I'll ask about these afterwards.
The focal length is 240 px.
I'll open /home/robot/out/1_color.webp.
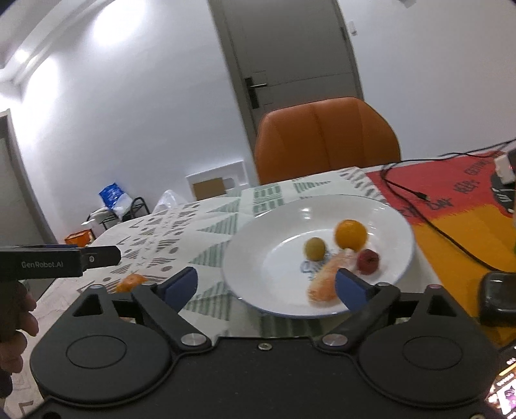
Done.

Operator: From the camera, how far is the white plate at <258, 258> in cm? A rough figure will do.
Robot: 29
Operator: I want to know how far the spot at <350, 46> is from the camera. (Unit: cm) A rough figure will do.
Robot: 134
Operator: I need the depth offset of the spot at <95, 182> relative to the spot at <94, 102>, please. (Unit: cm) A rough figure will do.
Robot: 32
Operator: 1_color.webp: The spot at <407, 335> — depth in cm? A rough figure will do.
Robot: 5
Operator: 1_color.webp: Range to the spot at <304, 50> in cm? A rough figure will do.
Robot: 139
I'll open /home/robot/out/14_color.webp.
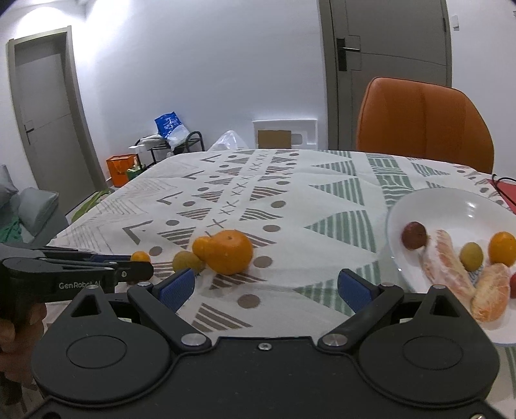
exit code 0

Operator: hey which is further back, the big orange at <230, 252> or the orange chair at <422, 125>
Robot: orange chair
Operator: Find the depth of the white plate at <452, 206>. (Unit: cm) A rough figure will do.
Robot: 22
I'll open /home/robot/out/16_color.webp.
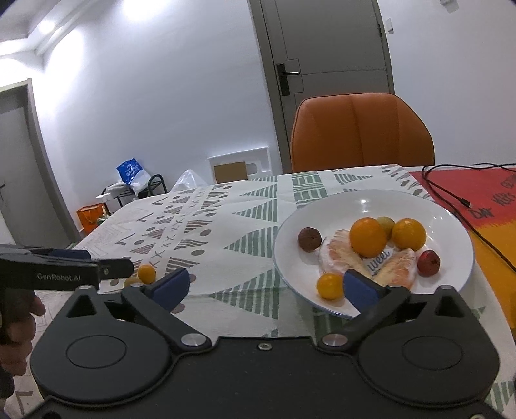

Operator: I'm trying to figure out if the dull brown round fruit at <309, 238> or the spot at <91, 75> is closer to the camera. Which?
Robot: dull brown round fruit at <309, 238>
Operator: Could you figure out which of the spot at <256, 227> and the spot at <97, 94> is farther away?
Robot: spot at <97, 94>
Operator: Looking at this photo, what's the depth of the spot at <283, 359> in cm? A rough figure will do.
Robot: 5
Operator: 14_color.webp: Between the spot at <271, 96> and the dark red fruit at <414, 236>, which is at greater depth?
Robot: spot at <271, 96>
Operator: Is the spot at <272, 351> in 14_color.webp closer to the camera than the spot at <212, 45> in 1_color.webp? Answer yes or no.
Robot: Yes
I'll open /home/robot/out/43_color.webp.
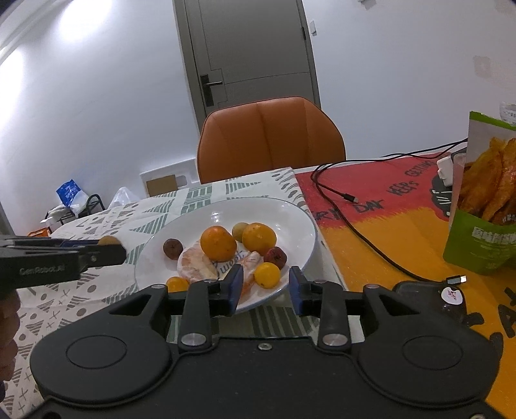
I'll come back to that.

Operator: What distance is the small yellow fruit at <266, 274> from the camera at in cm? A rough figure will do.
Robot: 22
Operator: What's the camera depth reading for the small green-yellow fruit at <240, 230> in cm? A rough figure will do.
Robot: 29
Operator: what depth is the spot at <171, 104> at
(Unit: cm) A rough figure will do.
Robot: 151
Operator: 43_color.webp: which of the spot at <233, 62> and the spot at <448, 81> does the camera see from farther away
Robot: spot at <233, 62>
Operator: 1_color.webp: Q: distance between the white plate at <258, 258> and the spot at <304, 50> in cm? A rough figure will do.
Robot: 164
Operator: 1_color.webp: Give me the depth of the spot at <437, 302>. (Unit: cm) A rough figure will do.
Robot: 7
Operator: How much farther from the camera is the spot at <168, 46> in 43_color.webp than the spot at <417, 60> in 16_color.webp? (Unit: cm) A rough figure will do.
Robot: 38
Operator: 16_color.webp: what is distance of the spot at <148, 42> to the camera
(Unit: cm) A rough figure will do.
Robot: 139
